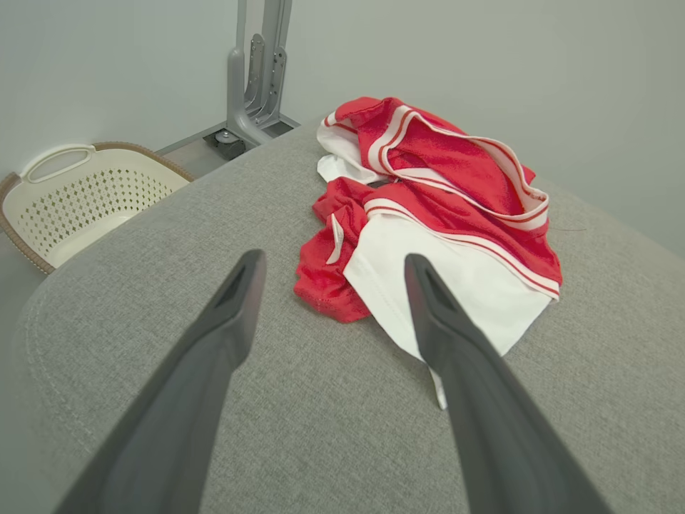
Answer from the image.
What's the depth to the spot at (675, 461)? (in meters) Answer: 0.207 m.
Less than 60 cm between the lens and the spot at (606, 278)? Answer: Yes.
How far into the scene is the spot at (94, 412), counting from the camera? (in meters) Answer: 0.150 m.
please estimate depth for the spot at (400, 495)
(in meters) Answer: 0.164 m.
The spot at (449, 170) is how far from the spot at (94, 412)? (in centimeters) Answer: 27.3 cm.
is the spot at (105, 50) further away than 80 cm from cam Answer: No.
